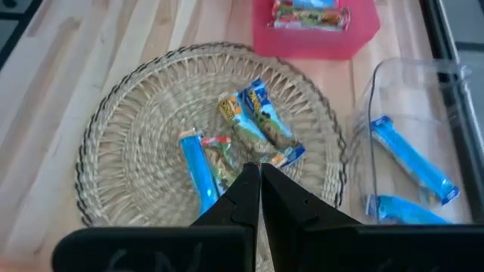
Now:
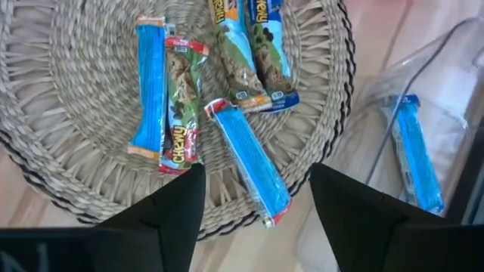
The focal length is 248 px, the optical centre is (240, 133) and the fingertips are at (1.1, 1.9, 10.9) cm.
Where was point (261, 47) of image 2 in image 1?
[265, 124]
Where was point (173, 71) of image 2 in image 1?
[213, 159]
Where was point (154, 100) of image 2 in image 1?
[206, 184]
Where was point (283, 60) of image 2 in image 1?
[282, 127]
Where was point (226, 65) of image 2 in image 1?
[246, 144]
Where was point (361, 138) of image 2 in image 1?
[364, 159]
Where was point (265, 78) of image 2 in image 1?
[276, 143]
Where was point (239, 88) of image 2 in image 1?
[260, 155]
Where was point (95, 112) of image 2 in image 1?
[164, 209]
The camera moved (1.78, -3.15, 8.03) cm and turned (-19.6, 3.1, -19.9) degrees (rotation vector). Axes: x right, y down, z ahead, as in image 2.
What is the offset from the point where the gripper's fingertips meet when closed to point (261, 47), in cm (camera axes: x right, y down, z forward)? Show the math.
Match in image 1: (265, 124)
Lens distortion: small
Corrected for the turn = (265, 124) rotated by (19.6, -3.1, 19.9) degrees = (270, 44)
Disparity in x = 270 - 261 = 9 px, too small to triangulate
Depth by eye: about 23.5 cm
Right of the camera = (x - centre x) * depth / focal length = (261 - 240) * 23.5 / 248 = 2.0 cm
Down from the camera = (y - centre y) * depth / focal length = (47 - 133) * 23.5 / 248 = -8.1 cm
Offset = (right, down, depth) - fingertips = (2.0, -8.1, 23.5) - (1.1, 1.9, 10.9) = (0.9, -10.0, 12.6) cm
Would closing now pinch that exact spot? no
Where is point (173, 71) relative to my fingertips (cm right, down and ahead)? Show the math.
Match in image 1: (213, 159)
Lens distortion: small
Corrected for the turn = (213, 159) rotated by (19.6, -3.1, 19.9) degrees = (206, 61)
Disparity in x = 206 - 173 = 33 px
Pixels from centre = 206 - 240 = -34 px
Depth = (focal length * move right - pixels from centre * move ahead) / disparity = (248 * 1.78 - (-34) * 8.03) / 33 = (441.44 - (-273.02)) / 33 = 714.46 / 33 = 21.7 cm
Right of the camera = (x - centre x) * depth / focal length = (173 - 240) * 21.7 / 248 = -5.9 cm
Down from the camera = (y - centre y) * depth / focal length = (71 - 133) * 21.7 / 248 = -5.4 cm
Offset = (right, down, depth) - fingertips = (-5.9, -5.4, 21.7) - (1.1, 1.9, 10.9) = (-7.0, -7.3, 10.8) cm
Would closing now pinch that exact spot? no
